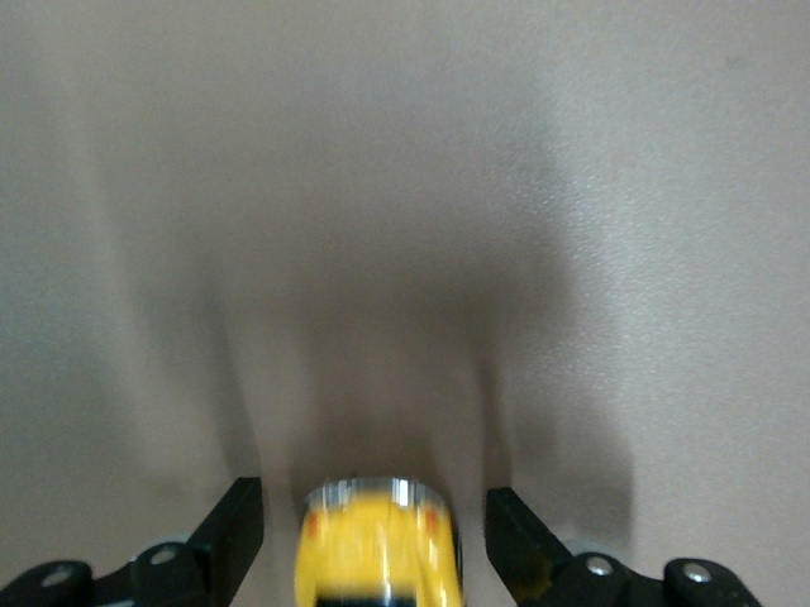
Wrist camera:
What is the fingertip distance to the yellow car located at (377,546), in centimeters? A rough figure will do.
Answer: 5 centimeters.
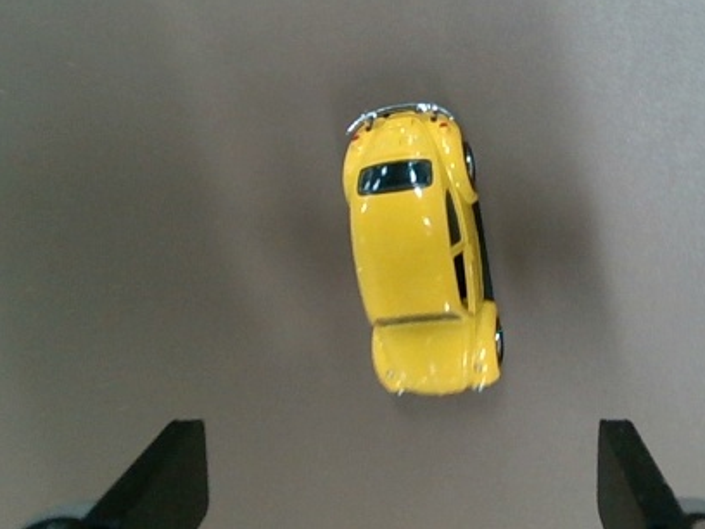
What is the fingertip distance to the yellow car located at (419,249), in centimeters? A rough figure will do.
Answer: 7 centimeters.
